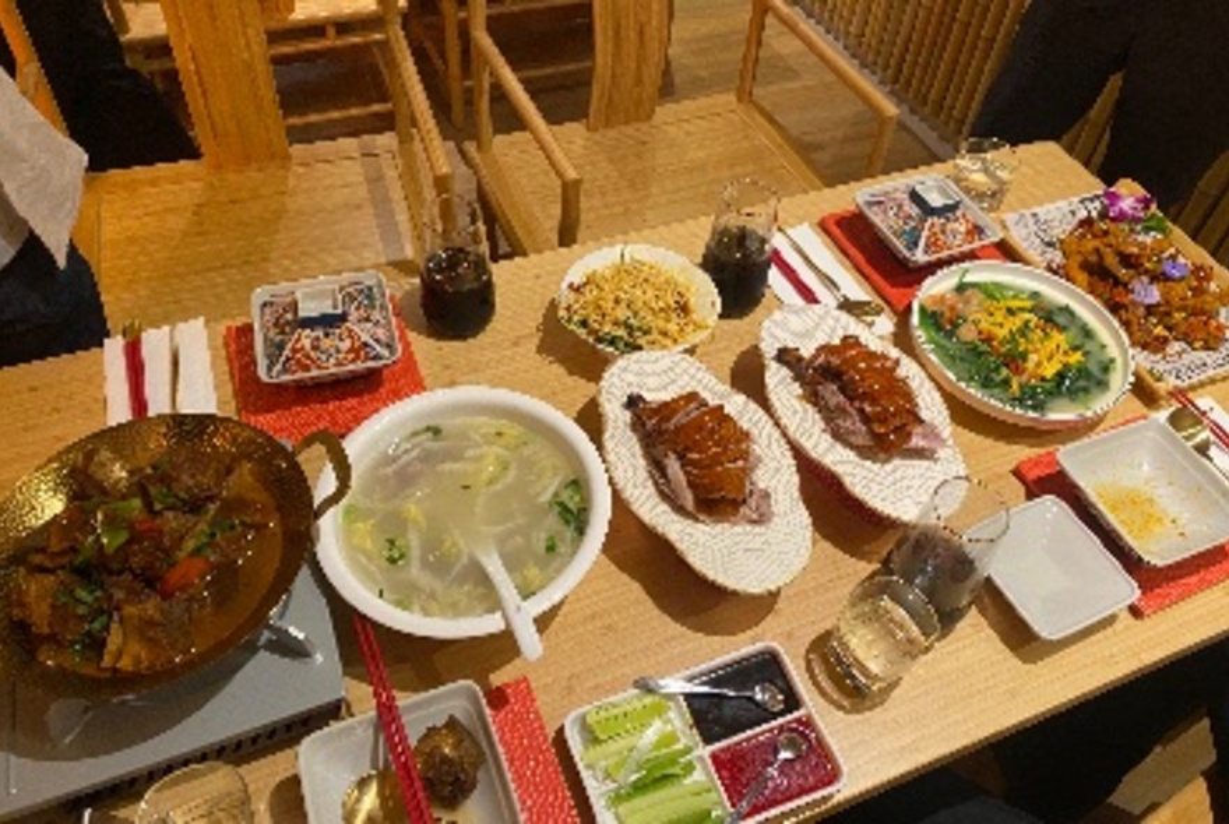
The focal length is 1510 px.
* **the drinking glass at (951, 545) span across:** 0.3 ft
* **the white square bowl at (1057, 570) width estimate:** 0.4 ft
* **the red placemat at (314, 398) vs the braised meat in wok closest:** the braised meat in wok
* **range the drinking glass at (951, 545) to the red placemat at (314, 398):** 2.0 ft
